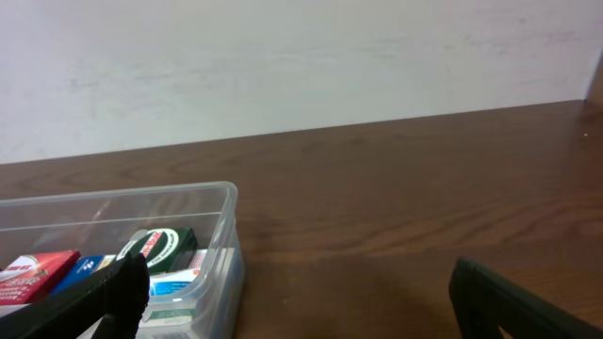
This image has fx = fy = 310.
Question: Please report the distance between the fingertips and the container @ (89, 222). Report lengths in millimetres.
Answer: 312 mm

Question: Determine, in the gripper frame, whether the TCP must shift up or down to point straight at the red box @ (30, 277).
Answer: down

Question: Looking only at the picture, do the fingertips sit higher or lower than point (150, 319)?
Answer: higher

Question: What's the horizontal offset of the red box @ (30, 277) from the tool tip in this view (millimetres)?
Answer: left: 259 mm

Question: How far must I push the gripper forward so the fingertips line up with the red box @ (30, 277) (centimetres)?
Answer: 14.8 cm

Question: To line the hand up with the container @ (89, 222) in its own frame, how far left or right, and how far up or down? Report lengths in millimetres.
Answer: left: 220 mm, then down: 112 mm

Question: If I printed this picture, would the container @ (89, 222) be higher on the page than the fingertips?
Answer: yes

